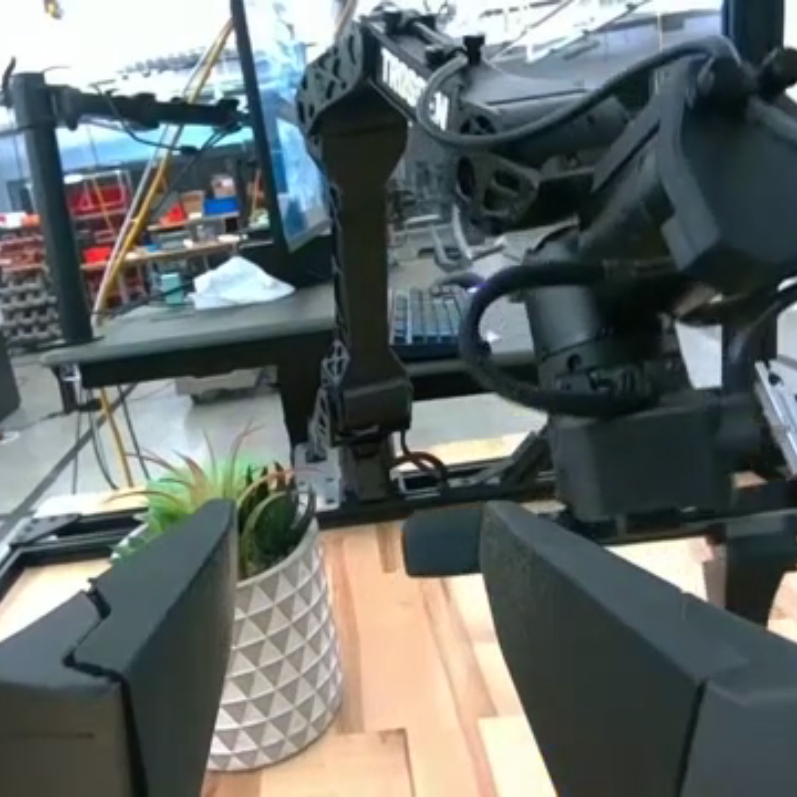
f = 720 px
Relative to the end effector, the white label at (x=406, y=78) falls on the right.
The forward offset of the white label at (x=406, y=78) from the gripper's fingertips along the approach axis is 34.4 centimetres.
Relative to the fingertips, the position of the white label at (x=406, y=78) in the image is higher.
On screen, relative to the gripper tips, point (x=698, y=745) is lower.
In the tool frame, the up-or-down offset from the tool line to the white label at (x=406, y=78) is 9.1 centimetres up.
